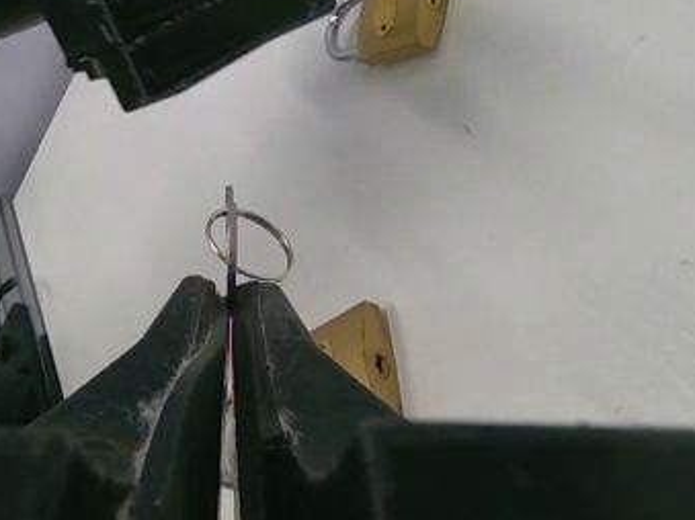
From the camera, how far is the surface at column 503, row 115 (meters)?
Roughly 0.314 m.

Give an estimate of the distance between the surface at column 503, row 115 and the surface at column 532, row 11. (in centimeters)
Roughly 4.4 cm.

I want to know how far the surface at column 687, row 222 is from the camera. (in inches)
Roughly 9.8 in.

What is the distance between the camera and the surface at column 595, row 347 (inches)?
Roughly 10.3 in.

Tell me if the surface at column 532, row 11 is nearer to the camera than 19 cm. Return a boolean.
False

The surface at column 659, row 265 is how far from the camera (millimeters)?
Roughly 254 mm.

